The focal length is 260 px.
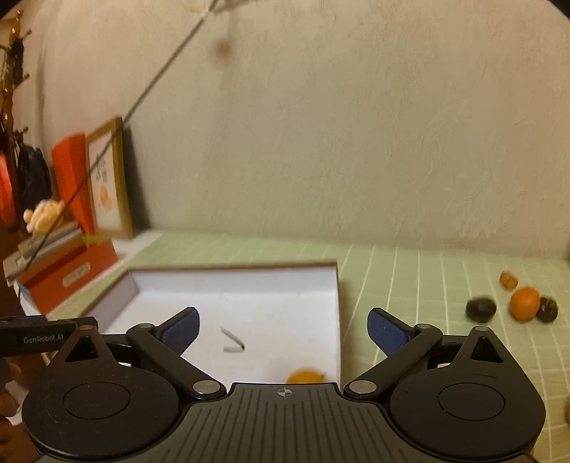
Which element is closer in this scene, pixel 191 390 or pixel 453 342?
pixel 191 390

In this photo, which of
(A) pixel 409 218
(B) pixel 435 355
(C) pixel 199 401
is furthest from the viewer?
(A) pixel 409 218

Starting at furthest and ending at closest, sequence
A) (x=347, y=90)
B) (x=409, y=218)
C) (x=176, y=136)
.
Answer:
(x=176, y=136), (x=409, y=218), (x=347, y=90)

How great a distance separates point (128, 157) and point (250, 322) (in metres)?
0.61

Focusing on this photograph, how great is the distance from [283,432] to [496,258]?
442 mm

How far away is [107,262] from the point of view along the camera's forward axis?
0.49m

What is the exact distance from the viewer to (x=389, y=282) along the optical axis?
0.33 meters

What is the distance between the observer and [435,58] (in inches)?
10.84

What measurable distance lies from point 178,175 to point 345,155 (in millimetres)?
380

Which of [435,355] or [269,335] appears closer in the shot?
[435,355]

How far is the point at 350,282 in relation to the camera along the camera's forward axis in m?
0.34

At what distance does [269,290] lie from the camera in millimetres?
342

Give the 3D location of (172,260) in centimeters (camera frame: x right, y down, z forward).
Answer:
(-20.7, 3.1, 47.1)

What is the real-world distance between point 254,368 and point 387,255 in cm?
26.1

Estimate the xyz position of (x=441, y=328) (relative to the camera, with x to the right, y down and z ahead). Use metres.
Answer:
(0.169, 0.090, 0.240)

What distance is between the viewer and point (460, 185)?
344 mm

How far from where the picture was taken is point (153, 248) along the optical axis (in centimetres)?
54.2

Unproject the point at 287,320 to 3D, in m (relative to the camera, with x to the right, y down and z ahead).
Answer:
(0.005, 0.086, 0.294)

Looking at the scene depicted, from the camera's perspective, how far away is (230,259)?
444mm

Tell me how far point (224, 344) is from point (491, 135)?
464 mm

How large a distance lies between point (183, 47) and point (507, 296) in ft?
2.36

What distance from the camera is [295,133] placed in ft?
1.40

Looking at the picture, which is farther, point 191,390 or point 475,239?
point 475,239
